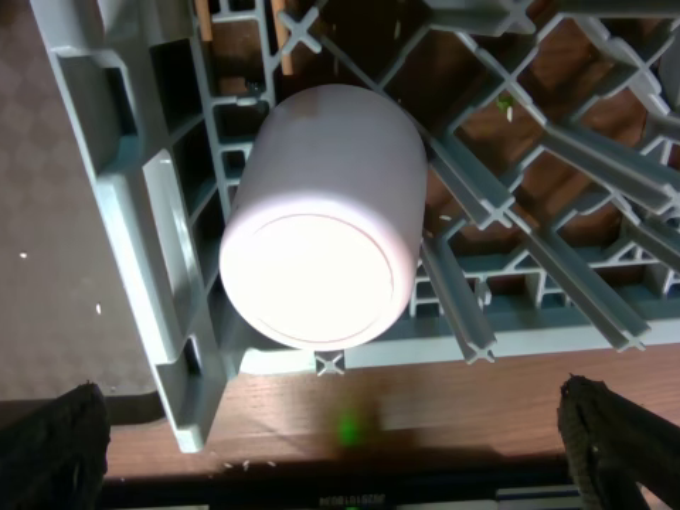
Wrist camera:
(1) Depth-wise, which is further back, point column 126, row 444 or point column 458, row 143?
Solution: Point column 126, row 444.
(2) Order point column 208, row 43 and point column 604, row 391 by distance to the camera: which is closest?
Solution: Point column 604, row 391.
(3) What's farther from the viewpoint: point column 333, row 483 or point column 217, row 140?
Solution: Point column 333, row 483.
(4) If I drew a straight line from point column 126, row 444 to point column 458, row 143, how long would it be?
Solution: 29.2 cm.
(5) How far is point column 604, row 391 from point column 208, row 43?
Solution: 18.5 cm.
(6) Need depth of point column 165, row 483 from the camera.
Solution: 33.5 cm.
